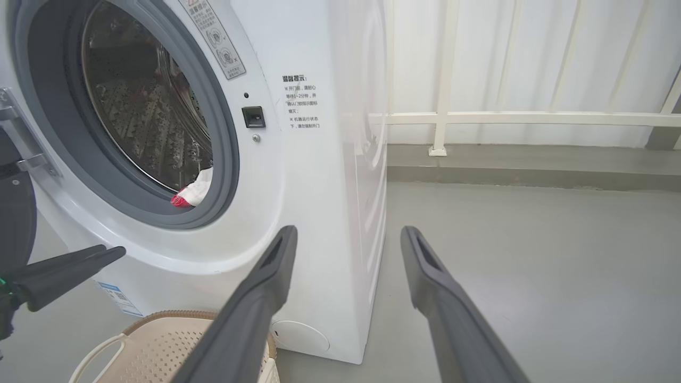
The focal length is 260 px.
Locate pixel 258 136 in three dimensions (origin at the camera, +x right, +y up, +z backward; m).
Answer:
(-0.082, 0.054, -0.270)

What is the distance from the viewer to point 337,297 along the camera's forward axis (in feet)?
1.13

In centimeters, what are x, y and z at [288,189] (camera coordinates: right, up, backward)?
(-5.3, -0.1, -27.5)

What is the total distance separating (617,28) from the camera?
75.9cm

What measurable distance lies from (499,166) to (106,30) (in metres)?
1.09

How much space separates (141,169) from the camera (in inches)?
17.95

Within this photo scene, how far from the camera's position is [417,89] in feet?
3.04

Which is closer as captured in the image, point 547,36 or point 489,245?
point 489,245

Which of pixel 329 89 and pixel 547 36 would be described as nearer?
pixel 329 89

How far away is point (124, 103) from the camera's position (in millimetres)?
492

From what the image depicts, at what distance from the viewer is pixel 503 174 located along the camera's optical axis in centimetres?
89.2

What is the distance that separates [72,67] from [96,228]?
0.833ft

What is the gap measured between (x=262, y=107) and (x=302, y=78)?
62 mm

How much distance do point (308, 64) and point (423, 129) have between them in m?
0.90

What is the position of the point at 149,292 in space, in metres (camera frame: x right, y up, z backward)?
(-0.356, -0.197, -0.481)

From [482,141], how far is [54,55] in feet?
3.92

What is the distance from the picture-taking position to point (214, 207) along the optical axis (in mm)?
342

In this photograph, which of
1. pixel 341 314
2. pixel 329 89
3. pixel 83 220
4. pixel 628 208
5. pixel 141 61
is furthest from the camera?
pixel 628 208

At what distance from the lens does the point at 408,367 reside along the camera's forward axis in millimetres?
443

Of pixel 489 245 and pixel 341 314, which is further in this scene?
pixel 489 245

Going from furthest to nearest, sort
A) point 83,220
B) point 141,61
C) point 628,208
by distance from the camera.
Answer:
point 628,208, point 141,61, point 83,220

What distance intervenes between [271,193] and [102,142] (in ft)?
1.12

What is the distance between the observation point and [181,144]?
0.63 meters
